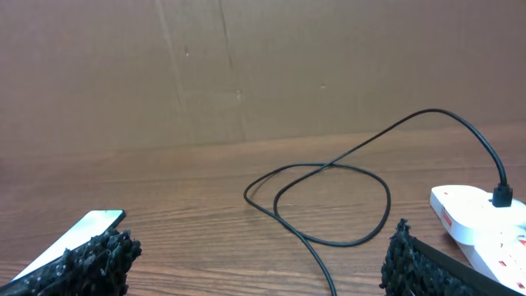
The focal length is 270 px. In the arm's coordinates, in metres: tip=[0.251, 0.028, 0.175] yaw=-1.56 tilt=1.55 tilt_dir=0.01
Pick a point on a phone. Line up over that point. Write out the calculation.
Phone: at (99, 220)
Going straight down, the gripper lands: below the image
Gap right in the image ≈ -0.298 m
Gap up in the image ≈ 0.268 m
Image right, in the arm's axes = (cos(yaw), sin(yaw)) = (cos(-1.56), sin(-1.56)) = (0.011, -1.000)
Image up, in the arm's axes = (-sin(yaw), cos(yaw)) = (1.000, 0.011)
Move = gap right × image right + gap up × image up = -0.298 × (0.011, -1.000) + 0.268 × (1.000, 0.011) = (0.265, 0.301) m
Target = tip + move = (0.251, 0.028) + (0.265, 0.301) = (0.516, 0.329) m
Distance to move = √(0.265² + 0.301²) = 0.401 m
Lined up to begin with (within 0.02 m)? 0.401 ≥ 0.02, so no
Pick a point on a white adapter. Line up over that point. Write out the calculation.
White adapter: at (486, 227)
Going straight down, the gripper lands: below the image
Gap right in the image ≈ 0.199 m
Gap up in the image ≈ 0.127 m
Image right, in the arm's axes = (cos(yaw), sin(yaw)) = (cos(-1.56), sin(-1.56)) = (0.011, -1.000)
Image up, in the arm's axes = (-sin(yaw), cos(yaw)) = (1.000, 0.011)
Move = gap right × image right + gap up × image up = 0.199 × (0.011, -1.000) + 0.127 × (1.000, 0.011) = (0.129, -0.198) m
Target = tip + move = (0.251, 0.028) + (0.129, -0.198) = (0.380, -0.170) m
Distance to move = √(0.129² + (-0.198)²) = 0.236 m
Lined up to begin with (within 0.02 m)? 0.236 ≥ 0.02, so no
